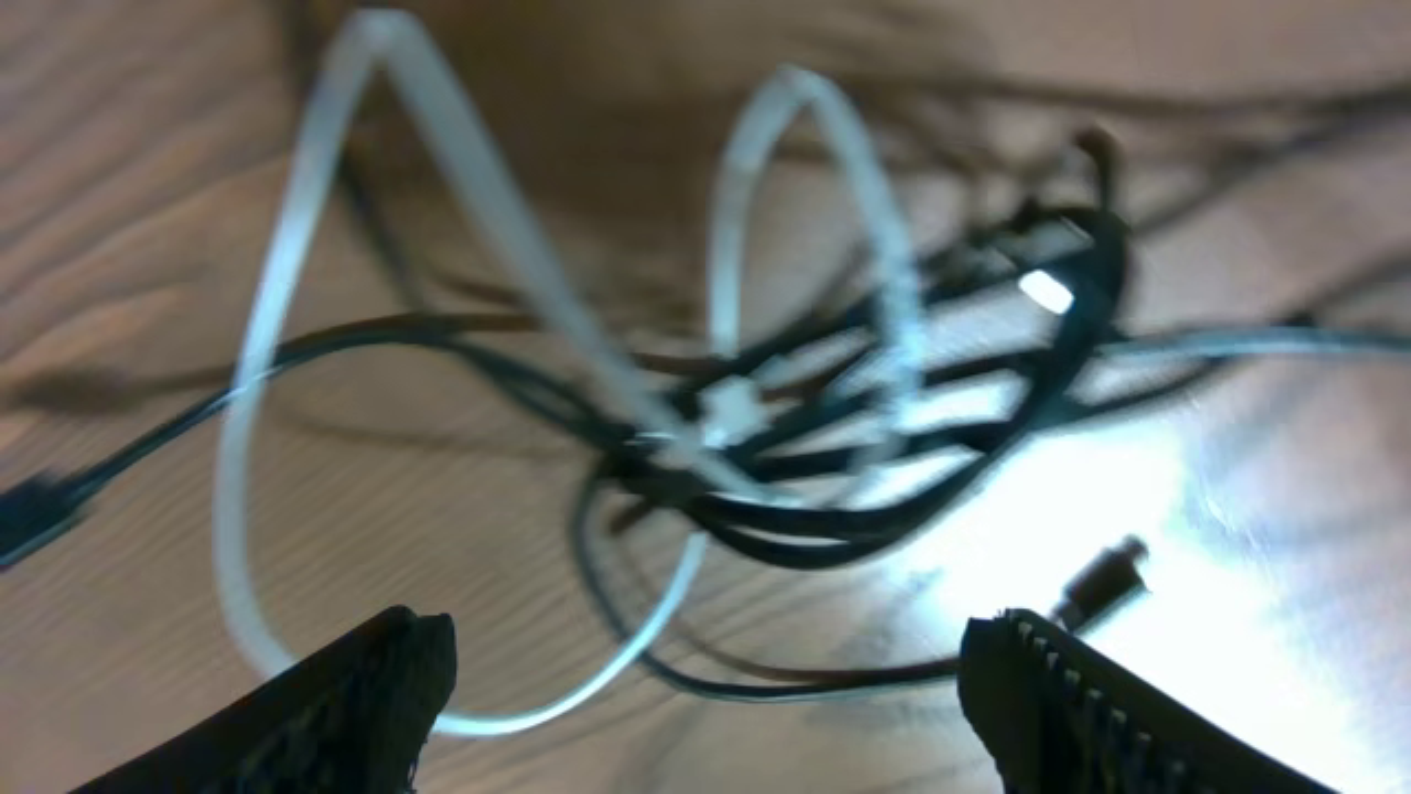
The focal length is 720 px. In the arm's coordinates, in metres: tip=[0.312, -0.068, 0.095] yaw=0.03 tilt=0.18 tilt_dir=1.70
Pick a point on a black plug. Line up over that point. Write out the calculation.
Black plug: pixel (40, 503)
Spot straight below the gripper: (715, 415)
Error right in the picture ≈ -0.202 m
Error up in the picture ≈ -0.032 m
Picture right, in the arm's axes = (cos(yaw), sin(yaw)) = (cos(0.03), sin(0.03)) = (1.000, 0.030)
Picture up, in the arm's axes = (-sin(yaw), cos(yaw)) = (-0.030, 1.000)
Move = error right × picture right + error up × picture up = -0.202 × (1.000, 0.030) + (-0.032) × (-0.030, 1.000) = (-0.201, -0.038) m
Target = tip + move = (0.312, -0.068) + (-0.201, -0.038) = (0.111, -0.106) m
Distance to move = √((-0.201)² + (-0.038)²) = 0.205 m
Lined up to begin with (within 0.02 m)? 0.205 ≥ 0.02, so no
